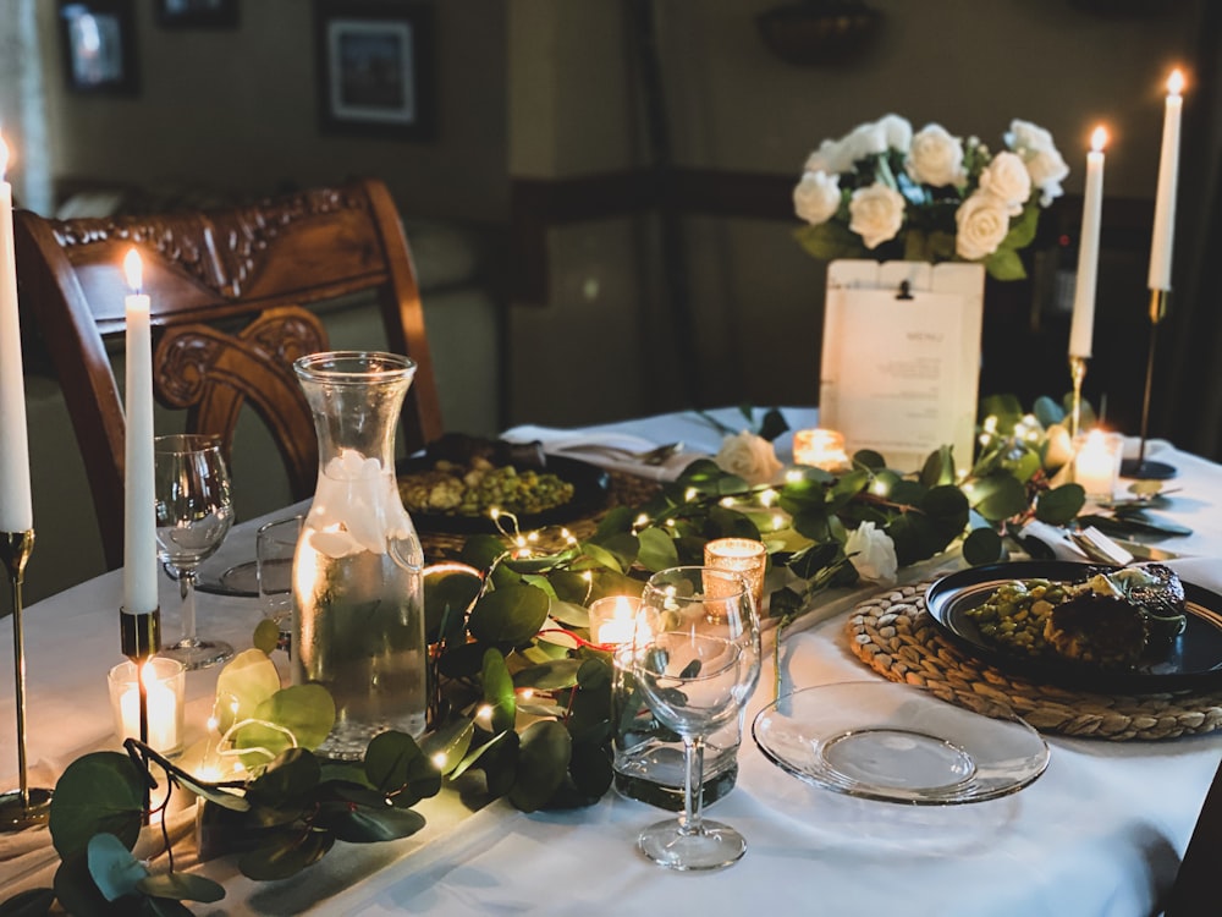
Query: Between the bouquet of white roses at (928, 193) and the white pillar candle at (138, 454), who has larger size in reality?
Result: The bigger one is the bouquet of white roses.
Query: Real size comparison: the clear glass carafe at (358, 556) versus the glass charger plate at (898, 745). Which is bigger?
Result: Looks like the clear glass carafe.
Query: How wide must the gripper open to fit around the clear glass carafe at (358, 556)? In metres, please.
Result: Close to 0.08 meters.
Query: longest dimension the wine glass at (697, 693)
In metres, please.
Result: Somewhere around 0.18 meters.
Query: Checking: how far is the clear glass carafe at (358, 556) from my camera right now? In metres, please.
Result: The depth is 1.42 meters.
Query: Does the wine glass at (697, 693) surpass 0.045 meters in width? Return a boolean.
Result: True
